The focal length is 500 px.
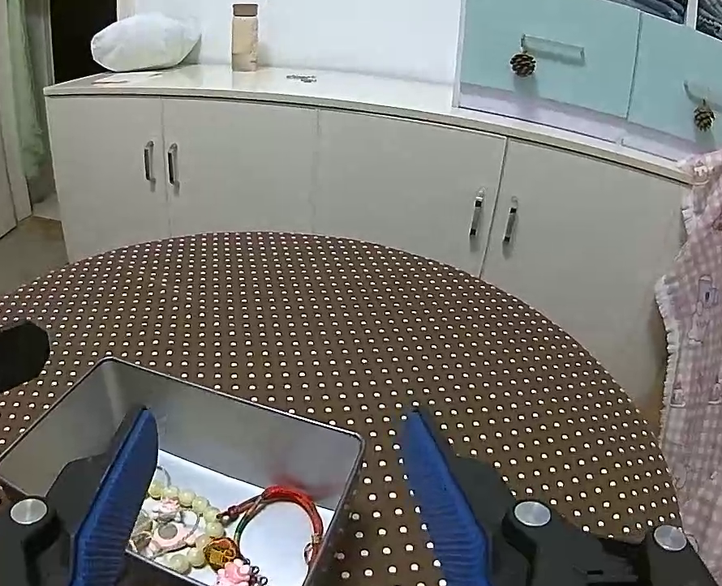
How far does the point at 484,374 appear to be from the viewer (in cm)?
36.2

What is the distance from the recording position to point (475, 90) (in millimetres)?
944

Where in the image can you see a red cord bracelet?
(280,512)

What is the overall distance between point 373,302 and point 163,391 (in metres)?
0.23

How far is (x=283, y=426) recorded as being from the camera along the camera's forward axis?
0.728 ft

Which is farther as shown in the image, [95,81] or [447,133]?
[95,81]

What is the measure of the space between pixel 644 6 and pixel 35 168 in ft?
8.19

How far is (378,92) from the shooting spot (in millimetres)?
1043

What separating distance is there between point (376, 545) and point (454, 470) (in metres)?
0.17

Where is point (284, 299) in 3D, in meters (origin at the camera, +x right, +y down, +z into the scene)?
(-0.064, 0.005, 0.419)

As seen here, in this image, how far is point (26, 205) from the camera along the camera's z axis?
6.587ft

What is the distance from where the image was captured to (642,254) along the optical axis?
91.1 centimetres

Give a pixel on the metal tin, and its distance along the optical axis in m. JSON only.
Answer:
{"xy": [85, 411], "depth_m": 0.220}

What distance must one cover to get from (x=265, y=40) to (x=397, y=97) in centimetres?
57.2

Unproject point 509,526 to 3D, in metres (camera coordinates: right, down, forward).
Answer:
(0.026, 0.039, 0.076)

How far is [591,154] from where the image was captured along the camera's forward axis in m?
0.85

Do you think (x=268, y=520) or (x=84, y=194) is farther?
(x=84, y=194)

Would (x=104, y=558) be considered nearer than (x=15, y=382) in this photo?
Yes

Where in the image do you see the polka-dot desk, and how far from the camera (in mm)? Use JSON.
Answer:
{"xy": [320, 314], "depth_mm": 407}

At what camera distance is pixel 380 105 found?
91.8 centimetres
